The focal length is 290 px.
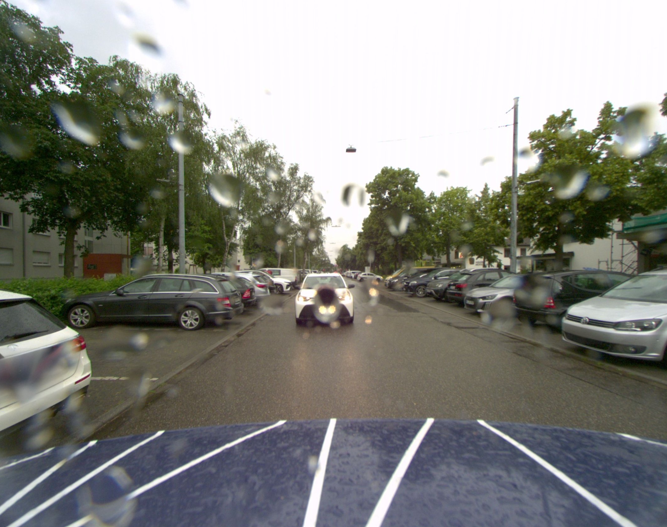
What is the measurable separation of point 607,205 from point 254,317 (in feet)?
66.1

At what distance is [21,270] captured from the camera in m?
22.2

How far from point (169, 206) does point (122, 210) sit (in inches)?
221

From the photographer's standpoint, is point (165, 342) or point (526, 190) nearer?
point (165, 342)

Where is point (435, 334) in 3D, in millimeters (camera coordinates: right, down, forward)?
(2746, 1943, 7690)

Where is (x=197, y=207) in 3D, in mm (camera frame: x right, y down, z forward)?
(-8829, -3604, 18865)

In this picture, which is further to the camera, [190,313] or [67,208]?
[67,208]

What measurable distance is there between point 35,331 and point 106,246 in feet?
125

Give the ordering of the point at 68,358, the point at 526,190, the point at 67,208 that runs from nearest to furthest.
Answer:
the point at 68,358, the point at 526,190, the point at 67,208

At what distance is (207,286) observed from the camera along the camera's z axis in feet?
25.3

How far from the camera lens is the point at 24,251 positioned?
2260 centimetres

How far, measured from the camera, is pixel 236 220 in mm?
28733

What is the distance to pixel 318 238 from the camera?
38.6 metres

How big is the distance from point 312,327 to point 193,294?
3386 mm

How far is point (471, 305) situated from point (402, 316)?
2423 millimetres

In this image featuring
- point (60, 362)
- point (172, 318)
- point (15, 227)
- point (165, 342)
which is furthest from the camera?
point (15, 227)

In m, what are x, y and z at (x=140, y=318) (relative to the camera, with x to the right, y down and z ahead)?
(-4.92, 1.41, 7.27)

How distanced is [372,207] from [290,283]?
1881 cm

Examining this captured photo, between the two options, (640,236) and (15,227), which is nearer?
(640,236)

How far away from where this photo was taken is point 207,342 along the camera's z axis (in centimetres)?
687

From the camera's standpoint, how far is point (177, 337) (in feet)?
23.8

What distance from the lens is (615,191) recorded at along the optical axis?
14.9 meters

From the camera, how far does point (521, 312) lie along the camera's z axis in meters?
7.69
